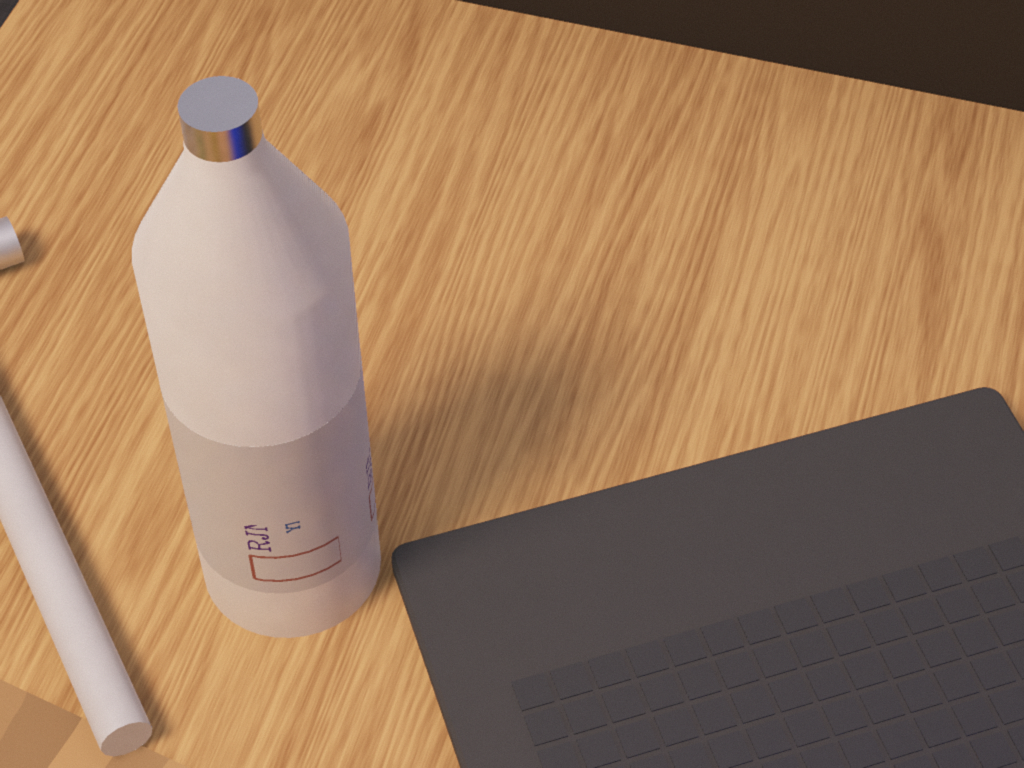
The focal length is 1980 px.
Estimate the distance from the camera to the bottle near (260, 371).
79.5 cm
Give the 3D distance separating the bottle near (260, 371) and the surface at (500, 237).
34.5 cm
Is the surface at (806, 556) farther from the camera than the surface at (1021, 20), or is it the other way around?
The surface at (1021, 20)
